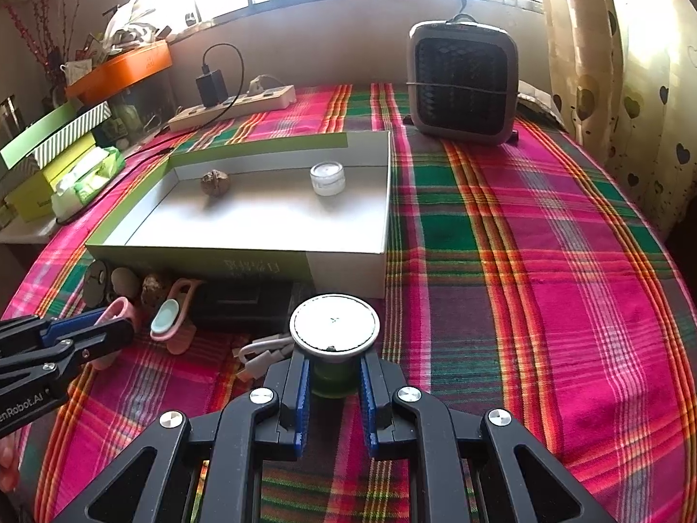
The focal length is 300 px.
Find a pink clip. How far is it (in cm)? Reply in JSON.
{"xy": [173, 328], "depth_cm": 14.2}
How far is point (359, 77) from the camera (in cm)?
52.4
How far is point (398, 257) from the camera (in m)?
0.18
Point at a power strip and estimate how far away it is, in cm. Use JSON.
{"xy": [272, 99], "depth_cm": 43.1}
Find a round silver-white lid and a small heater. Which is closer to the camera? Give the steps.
Round silver-white lid: at (334, 328), depth ≈ 10.7 cm
Small heater: at (462, 67), depth ≈ 21.9 cm
Depths: 10.7 < 21.9
Closer: round silver-white lid
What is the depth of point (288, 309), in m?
0.14
